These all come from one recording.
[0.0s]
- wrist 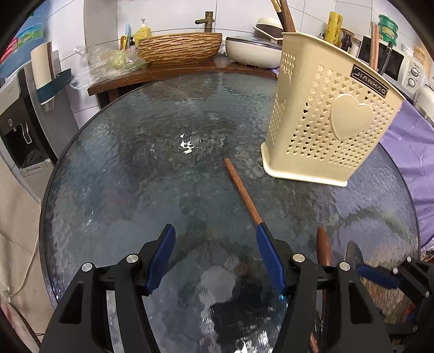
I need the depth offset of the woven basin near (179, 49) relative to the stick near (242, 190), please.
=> Looks like 0.296 m.
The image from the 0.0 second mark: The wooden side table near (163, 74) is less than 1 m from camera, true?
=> yes
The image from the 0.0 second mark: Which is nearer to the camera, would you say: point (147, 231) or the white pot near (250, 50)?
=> Point (147, 231) sits closer.
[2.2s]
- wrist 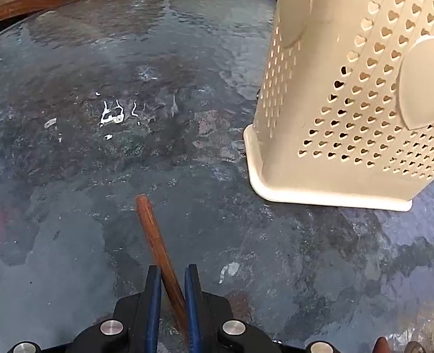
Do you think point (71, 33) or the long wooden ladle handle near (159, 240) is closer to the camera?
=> The long wooden ladle handle near (159, 240) is closer.
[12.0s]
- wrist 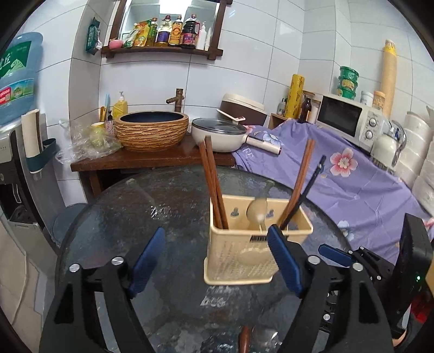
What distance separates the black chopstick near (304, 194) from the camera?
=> Approximately 0.238 m.
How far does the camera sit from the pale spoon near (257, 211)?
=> Roughly 0.218 m from the viewpoint.
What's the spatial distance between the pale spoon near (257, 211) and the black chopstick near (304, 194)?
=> Somewhere around 0.088 m.
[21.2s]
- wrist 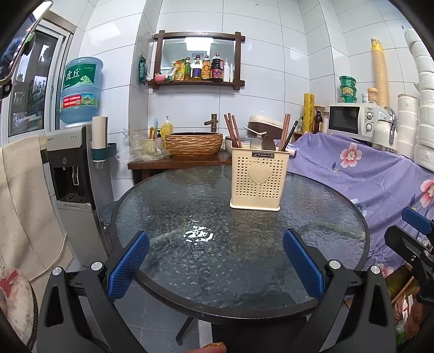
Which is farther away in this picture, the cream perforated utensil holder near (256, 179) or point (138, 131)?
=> Point (138, 131) is further away.
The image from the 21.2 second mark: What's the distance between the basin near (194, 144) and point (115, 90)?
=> approx 0.623 m
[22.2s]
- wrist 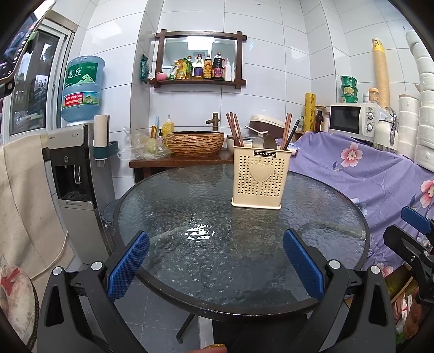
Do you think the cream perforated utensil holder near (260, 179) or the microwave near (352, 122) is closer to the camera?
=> Looks like the cream perforated utensil holder.
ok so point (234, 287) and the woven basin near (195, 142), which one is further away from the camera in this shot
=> That's the woven basin near (195, 142).
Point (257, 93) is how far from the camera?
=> Around 1.261 m.
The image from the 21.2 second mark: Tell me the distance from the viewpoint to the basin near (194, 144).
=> Somewhere near 0.937 m.
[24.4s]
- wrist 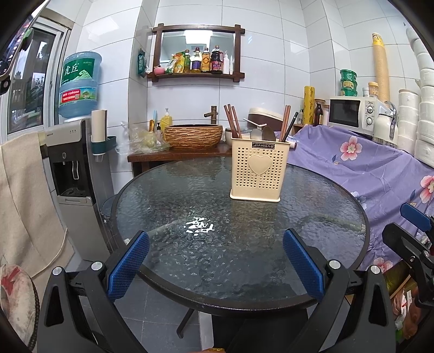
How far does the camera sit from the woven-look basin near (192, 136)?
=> Approximately 0.920 m.
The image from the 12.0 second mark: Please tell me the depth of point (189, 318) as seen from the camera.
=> The camera is 0.201 m from point (189, 318).
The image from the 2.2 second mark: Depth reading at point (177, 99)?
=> I'd say 0.214 m.
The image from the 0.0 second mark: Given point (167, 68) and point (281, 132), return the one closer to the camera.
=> Going with point (281, 132).
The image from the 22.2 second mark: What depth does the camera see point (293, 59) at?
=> Depth: 1.148 m.
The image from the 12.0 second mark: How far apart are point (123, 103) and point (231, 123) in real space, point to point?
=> 0.668 m
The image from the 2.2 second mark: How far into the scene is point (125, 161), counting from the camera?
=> Point (125, 161) sits about 0.168 m away.
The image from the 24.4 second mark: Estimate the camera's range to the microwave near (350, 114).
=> Roughly 0.772 m from the viewpoint.
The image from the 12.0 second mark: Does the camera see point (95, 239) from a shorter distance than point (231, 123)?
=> yes
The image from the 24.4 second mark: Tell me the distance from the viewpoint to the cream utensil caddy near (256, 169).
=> It's about 0.390 m away.
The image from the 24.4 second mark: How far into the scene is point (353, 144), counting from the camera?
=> About 0.702 m.
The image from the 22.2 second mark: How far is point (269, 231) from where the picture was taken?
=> Approximately 0.331 m.
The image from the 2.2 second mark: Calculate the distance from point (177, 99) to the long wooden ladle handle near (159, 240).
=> Looks like 0.120 m.
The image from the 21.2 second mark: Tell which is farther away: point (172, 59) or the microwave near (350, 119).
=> I think point (172, 59).
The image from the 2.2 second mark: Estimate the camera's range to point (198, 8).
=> 0.368 m or so.
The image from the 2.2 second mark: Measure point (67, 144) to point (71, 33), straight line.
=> Around 0.200 m.
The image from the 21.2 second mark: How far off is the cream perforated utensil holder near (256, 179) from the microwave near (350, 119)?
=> My estimate is 0.980 m.
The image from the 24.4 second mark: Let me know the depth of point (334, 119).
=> 0.937 m or so.
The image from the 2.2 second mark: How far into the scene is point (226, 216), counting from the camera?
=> 0.155 m.
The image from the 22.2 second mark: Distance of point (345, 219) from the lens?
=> Approximately 0.357 m.
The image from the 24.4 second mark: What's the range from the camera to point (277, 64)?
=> Estimated at 1.148 m.
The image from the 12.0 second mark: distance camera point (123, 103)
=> Maybe 0.813 m.
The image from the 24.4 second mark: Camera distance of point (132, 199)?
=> It's roughly 0.413 m from the lens.
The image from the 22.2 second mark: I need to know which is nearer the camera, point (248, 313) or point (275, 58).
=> Point (248, 313) is the nearer one.
